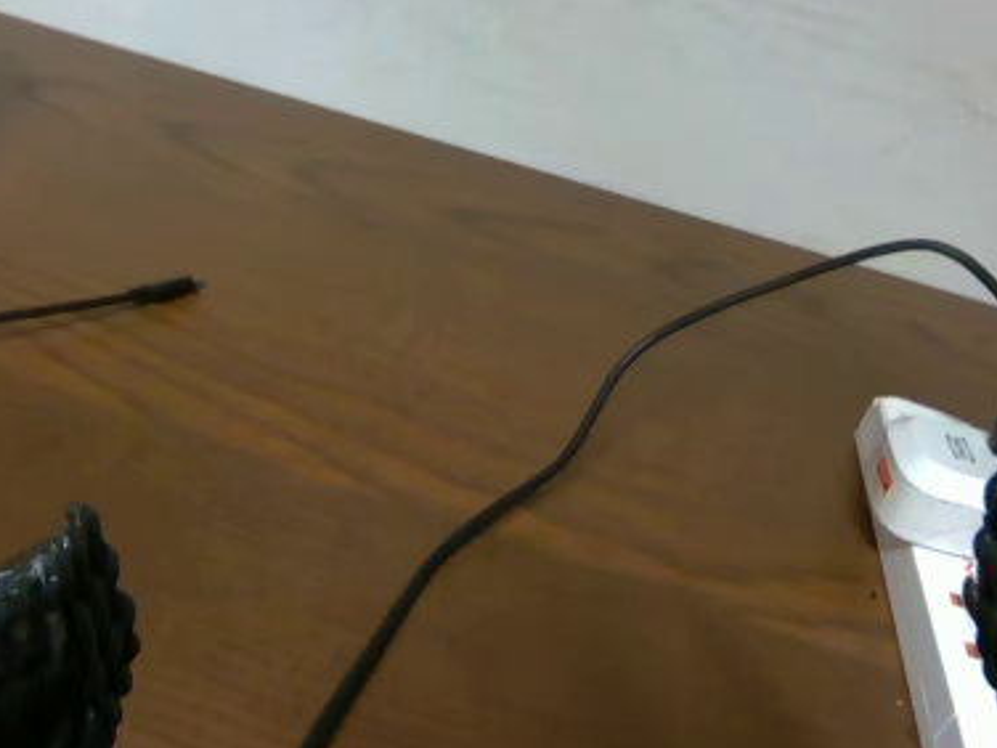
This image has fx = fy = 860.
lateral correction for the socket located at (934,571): Right
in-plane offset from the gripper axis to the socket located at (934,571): 5.9 inches to the right, 6.4 inches down
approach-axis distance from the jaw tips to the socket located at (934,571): 6.8 inches
